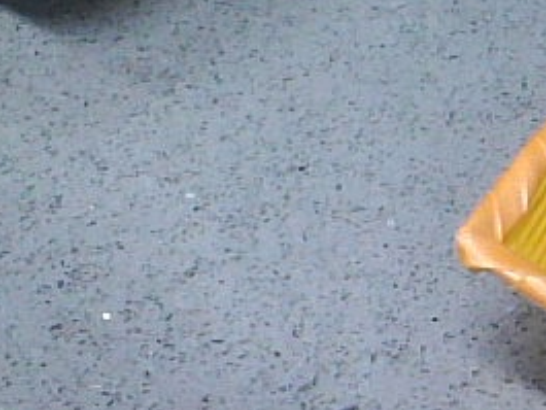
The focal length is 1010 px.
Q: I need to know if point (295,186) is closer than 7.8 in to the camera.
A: No
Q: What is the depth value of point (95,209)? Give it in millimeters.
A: 401 mm
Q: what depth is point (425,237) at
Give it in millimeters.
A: 386 mm
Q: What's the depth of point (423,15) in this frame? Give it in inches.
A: 18 in
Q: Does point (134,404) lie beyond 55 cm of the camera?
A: No
